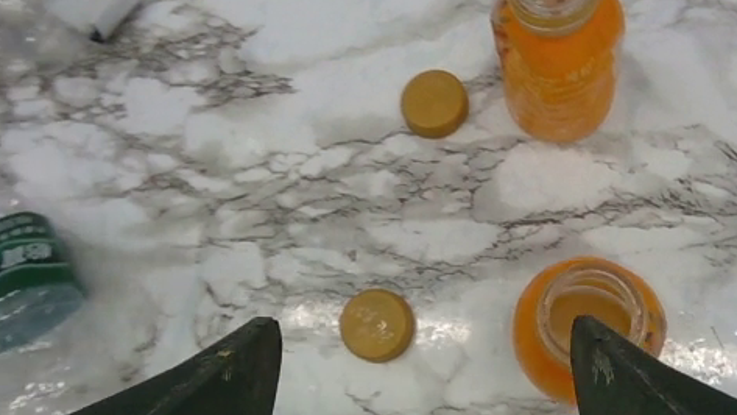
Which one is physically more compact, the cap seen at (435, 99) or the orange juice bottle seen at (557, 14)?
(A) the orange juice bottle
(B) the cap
B
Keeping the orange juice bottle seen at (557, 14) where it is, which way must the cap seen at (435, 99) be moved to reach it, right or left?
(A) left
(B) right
B
